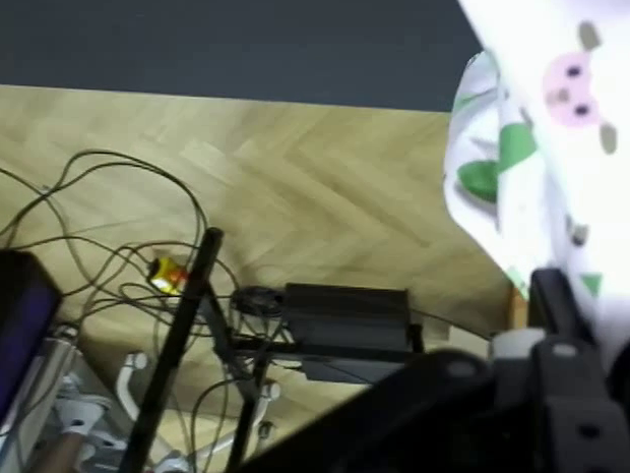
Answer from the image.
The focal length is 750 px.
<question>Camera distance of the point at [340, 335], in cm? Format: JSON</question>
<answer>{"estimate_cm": 223.0}</answer>
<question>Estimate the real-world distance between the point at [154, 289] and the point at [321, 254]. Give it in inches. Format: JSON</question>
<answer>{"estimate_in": 21.1}</answer>
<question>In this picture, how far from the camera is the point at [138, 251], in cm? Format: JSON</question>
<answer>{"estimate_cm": 229.1}</answer>
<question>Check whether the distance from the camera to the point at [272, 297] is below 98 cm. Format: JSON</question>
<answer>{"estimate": false}</answer>
